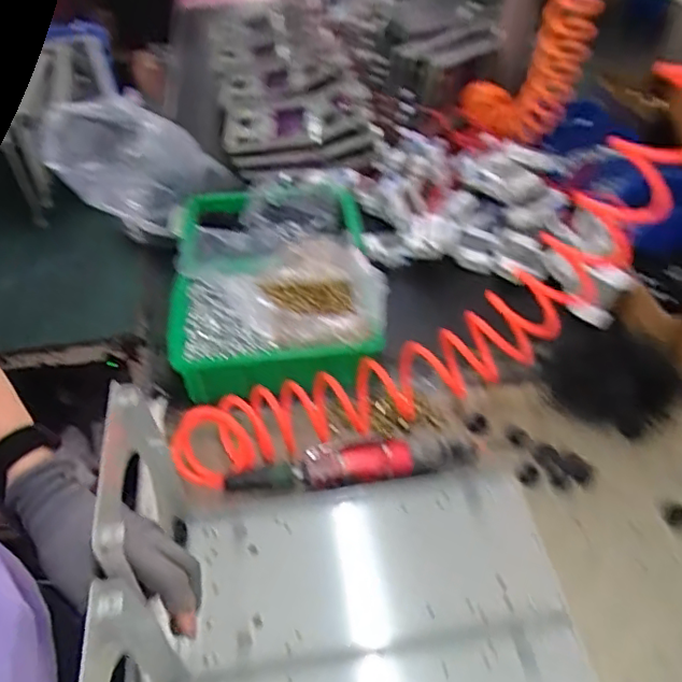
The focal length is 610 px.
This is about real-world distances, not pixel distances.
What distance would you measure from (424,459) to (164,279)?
47.9 cm

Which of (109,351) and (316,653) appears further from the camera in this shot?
(109,351)

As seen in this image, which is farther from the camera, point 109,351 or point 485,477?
point 109,351

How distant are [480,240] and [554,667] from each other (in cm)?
57.9

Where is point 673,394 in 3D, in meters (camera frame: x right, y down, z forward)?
(0.375, 0.060, 0.689)

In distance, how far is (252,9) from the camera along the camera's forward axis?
4.408 ft

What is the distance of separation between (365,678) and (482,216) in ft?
2.194

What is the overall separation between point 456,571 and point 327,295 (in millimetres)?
357

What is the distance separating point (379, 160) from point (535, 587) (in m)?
0.681

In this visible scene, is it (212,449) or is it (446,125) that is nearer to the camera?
(212,449)

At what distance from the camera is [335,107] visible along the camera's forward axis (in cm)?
101.4

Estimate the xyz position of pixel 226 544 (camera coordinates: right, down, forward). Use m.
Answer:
(-0.112, 0.199, 0.598)

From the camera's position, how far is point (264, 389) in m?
0.662

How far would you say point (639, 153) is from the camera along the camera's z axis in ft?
1.763

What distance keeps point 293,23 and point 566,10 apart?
0.602 metres

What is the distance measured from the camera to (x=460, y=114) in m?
1.037

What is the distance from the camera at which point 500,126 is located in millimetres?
1071

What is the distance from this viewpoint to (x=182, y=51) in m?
1.479

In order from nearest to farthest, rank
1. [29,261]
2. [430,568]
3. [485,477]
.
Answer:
[430,568], [485,477], [29,261]

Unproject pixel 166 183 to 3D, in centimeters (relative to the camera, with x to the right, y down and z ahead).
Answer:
(-24.6, -22.2, 86.1)

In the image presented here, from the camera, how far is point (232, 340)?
0.723 meters

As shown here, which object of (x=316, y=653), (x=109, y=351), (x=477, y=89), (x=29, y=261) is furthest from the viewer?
(x=477, y=89)

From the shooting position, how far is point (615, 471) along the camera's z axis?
66.0 cm
